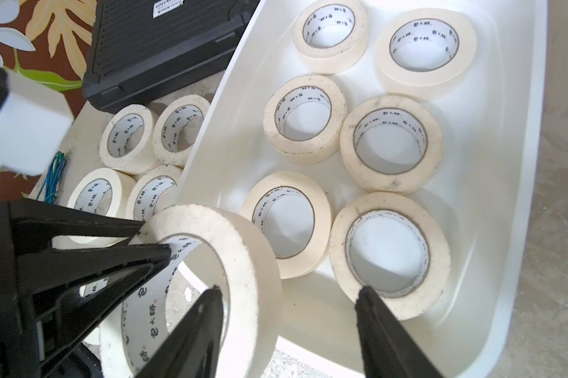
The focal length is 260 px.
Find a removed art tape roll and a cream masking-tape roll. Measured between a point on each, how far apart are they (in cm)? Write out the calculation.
Removed art tape roll: at (283, 184), depth ≈ 32.2 cm
Cream masking-tape roll: at (331, 25), depth ≈ 43.4 cm
Difference in the image plane ≈ 25.3 cm
Depth difference = 43.4 - 32.2 = 11.2 cm
Straight-line distance = √(difference in the image plane² + depth difference²) = √(25.3² + 11.2²) = 27.7 cm
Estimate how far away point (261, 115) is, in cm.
40.9
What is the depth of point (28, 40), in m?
0.513
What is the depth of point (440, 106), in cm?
33.2
